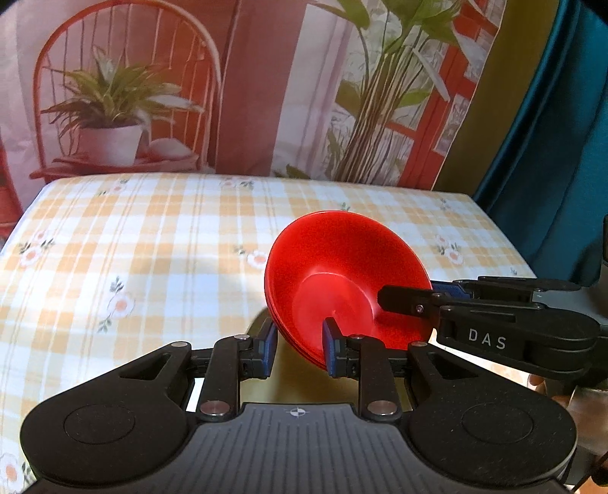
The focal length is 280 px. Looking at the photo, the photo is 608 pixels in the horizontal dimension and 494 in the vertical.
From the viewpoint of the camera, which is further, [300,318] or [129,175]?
[129,175]

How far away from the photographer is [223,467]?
4.1 centimetres

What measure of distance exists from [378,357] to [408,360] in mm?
12

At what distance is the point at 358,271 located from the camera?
0.223 metres

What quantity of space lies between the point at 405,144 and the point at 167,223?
1.631ft

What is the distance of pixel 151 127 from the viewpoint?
45.0 cm

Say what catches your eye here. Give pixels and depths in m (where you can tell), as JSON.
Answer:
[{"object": "table", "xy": [152, 243], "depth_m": 0.328}, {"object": "teal curtain", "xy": [562, 133]}]

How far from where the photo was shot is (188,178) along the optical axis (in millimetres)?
447

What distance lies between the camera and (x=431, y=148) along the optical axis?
0.568 m

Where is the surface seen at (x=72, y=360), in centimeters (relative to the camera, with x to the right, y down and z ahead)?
(-22.2, 10.2, 20.0)

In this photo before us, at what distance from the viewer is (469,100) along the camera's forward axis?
1.570ft

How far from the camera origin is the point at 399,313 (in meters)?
0.185

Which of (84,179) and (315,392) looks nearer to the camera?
(315,392)

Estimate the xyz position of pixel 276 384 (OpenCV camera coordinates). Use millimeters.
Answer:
(-19, 114, 237)

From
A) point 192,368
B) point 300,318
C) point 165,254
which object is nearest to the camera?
point 192,368

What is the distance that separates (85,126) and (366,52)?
0.557 m

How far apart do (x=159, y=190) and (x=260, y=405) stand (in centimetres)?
42.9

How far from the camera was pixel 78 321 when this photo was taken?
0.754 feet
